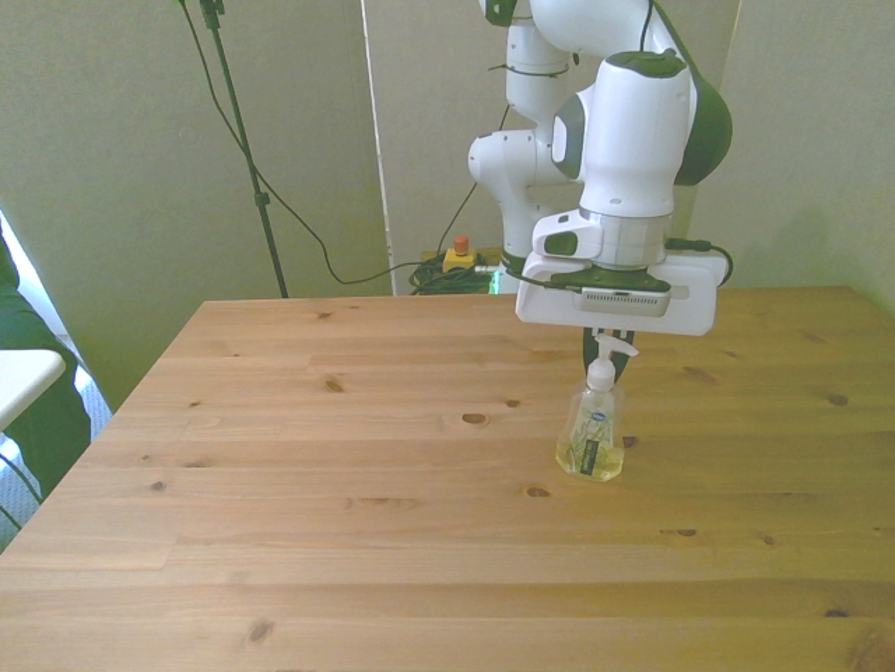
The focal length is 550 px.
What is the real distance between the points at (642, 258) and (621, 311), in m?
0.068
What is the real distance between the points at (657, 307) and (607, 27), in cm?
34.3
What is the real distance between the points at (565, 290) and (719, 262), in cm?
14.7
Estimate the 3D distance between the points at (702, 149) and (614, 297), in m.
0.169
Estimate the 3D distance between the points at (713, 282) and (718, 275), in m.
0.015
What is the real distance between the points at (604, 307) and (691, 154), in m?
0.173
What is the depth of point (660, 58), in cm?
46.6
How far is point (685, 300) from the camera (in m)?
0.542
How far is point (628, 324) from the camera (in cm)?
56.5
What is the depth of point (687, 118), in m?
0.469
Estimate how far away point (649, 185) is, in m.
0.482
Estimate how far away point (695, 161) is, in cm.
55.5
